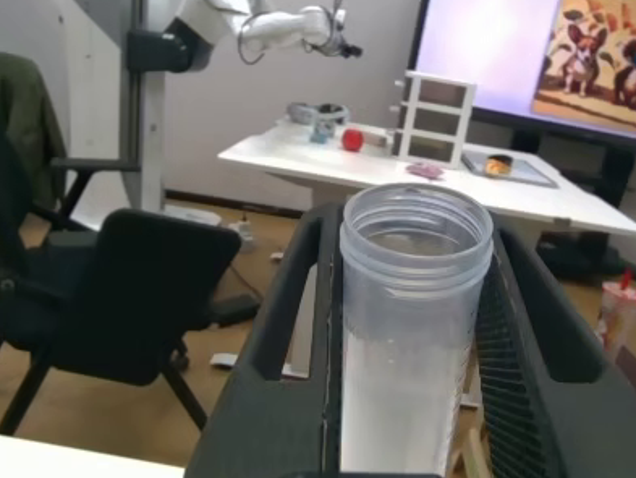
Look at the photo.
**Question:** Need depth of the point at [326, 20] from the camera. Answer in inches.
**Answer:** ~56.4 inches.

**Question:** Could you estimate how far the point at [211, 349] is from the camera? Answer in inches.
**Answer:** ~72.9 inches.

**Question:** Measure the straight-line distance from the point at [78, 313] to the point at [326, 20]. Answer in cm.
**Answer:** ~97.2 centimetres.

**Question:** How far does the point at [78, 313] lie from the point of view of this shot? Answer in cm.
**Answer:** ~95.7 centimetres.

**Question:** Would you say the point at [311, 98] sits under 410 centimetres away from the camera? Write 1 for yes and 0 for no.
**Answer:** 1

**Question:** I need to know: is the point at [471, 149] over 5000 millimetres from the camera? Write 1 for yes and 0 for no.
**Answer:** 0

